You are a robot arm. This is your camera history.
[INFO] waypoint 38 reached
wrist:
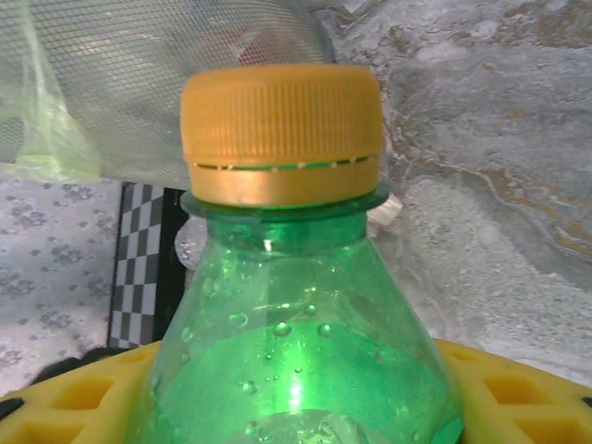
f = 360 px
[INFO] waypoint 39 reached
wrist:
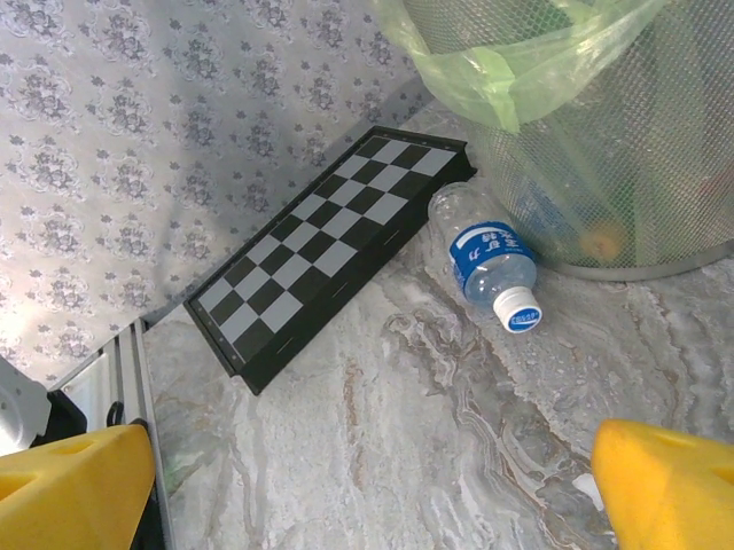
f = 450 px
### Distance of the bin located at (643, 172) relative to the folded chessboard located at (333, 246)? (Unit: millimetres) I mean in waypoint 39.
305

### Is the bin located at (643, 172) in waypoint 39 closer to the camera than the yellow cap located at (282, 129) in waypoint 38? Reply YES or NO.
NO

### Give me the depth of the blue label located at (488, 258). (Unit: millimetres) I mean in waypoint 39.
350

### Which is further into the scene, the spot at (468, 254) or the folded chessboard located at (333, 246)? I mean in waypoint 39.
folded chessboard located at (333, 246)

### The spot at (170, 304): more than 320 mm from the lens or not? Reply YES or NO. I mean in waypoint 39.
YES

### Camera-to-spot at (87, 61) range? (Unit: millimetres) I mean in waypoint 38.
201

